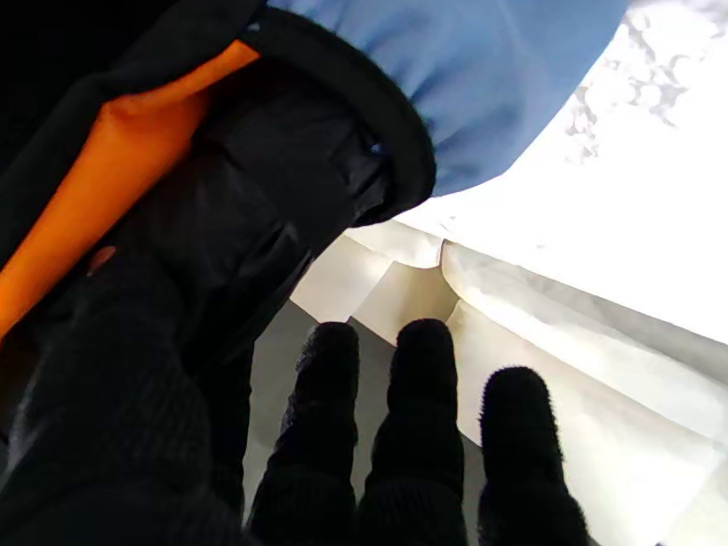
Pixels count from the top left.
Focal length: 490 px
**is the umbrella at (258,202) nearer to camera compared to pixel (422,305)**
Yep.

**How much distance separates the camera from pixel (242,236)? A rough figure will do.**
Maybe 96 millimetres.

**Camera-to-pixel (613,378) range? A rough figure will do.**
Close to 570 millimetres.

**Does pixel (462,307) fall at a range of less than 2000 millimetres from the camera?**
Yep.

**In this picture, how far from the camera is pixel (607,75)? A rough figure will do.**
Roughly 213 millimetres from the viewpoint.

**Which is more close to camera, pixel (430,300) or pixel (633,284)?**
Pixel (633,284) sits closer.

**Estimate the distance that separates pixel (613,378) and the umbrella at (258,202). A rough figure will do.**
Around 567 millimetres, point to point.

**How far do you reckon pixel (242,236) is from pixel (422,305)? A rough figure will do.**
Somewhere around 633 millimetres.

